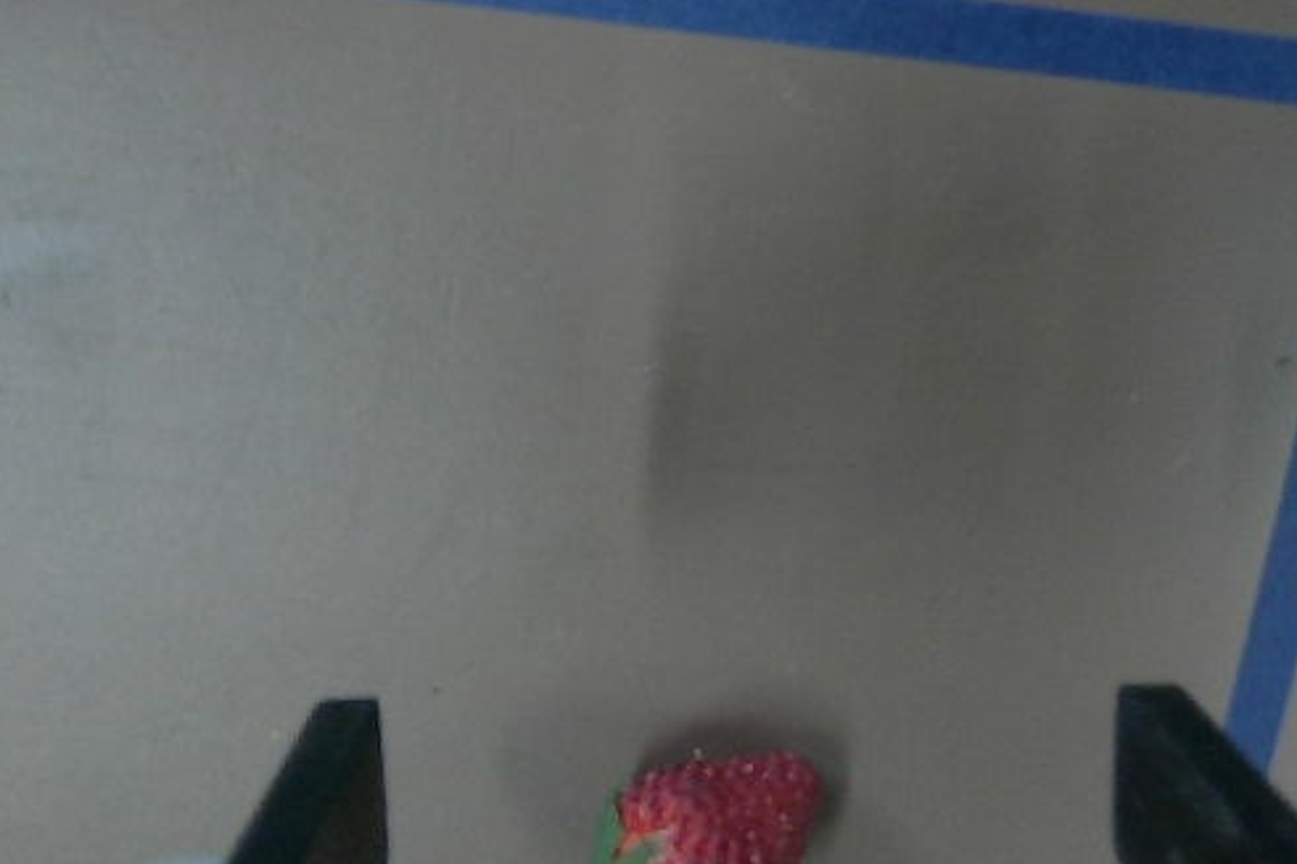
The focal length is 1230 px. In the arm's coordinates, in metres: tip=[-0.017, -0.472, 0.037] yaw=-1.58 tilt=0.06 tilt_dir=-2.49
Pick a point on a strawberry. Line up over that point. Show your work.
Strawberry: at (706, 833)
Spot straight below the gripper: (715, 594)
Error right in the picture: about -0.004 m
Error up in the picture: about -0.029 m
Picture right, in the arm's axes = (cos(yaw), sin(yaw)) = (cos(-1.58), sin(-1.58)) = (-0.009, -1.000)
Picture up, in the arm's axes = (-sin(yaw), cos(yaw)) = (1.000, -0.009)
Move = error right * picture right + error up * picture up = -0.004 * (-0.009, -1.000) + (-0.029) * (1.000, -0.009) = (-0.029, 0.004) m
New position = tip + move = (-0.017, -0.472) + (-0.029, 0.004) = (-0.046, -0.468) m
Length of the move = sqrt((-0.029)^2 + 0.004^2) = 0.029 m
Lined up to begin with (within 0.02 m)? 0.029 >= 0.02, so no
